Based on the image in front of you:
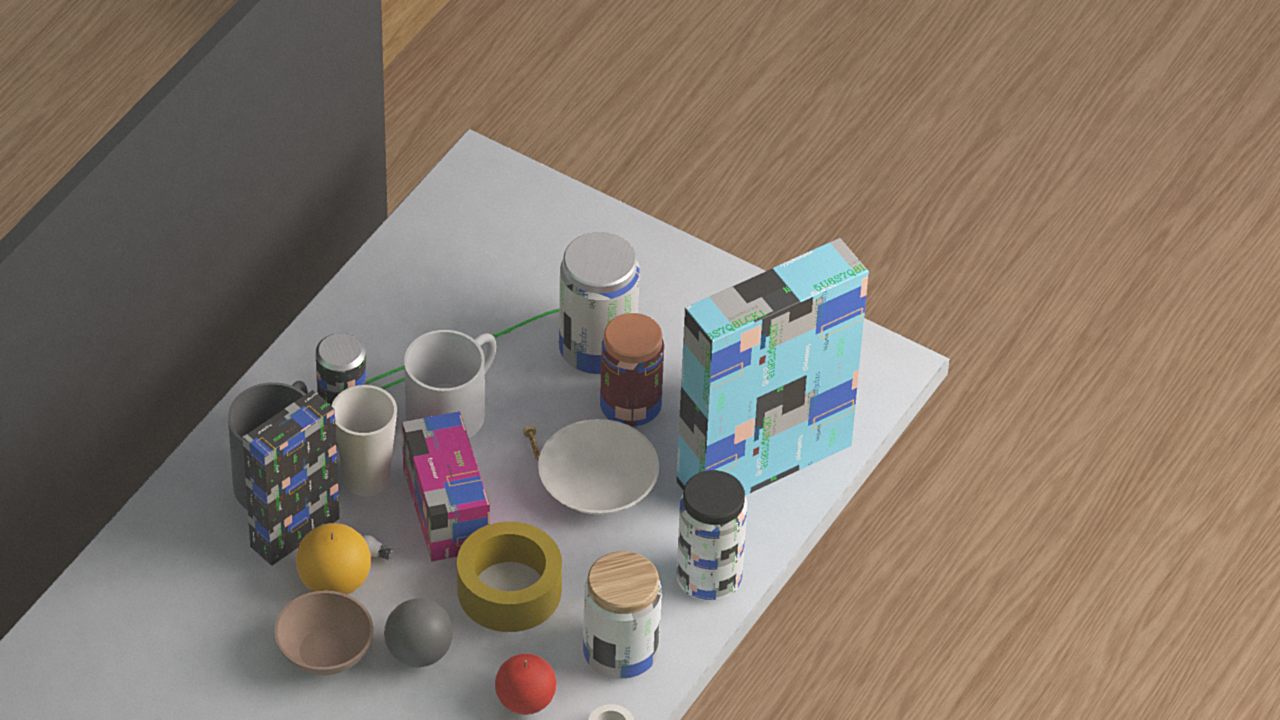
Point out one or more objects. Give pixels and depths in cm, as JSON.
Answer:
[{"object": "jar", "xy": [594, 294], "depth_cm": 471.2}, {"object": "ball", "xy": [418, 632], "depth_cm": 449.6}]

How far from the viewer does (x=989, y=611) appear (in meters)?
5.56

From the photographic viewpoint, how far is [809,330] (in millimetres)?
4554

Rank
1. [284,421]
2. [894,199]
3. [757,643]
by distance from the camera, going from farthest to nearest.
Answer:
1. [894,199]
2. [757,643]
3. [284,421]

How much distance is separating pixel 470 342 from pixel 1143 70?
1.76m

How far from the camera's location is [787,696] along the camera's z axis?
17.934 feet

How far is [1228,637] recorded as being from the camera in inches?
218.23

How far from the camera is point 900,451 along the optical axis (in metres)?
5.73

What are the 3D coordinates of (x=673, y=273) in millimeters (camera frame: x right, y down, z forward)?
(37, -97, 4912)

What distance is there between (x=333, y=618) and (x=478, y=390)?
30.9 centimetres

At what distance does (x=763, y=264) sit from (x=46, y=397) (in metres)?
1.49

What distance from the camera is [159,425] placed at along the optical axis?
4.97 meters

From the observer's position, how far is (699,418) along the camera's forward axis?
4585 mm

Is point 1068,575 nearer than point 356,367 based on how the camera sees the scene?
No

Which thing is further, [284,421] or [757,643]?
[757,643]

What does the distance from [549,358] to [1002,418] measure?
1.11 metres

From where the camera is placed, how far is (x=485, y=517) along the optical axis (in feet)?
15.11

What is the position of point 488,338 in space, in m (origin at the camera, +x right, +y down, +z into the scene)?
(-0.164, -0.023, 4.744)
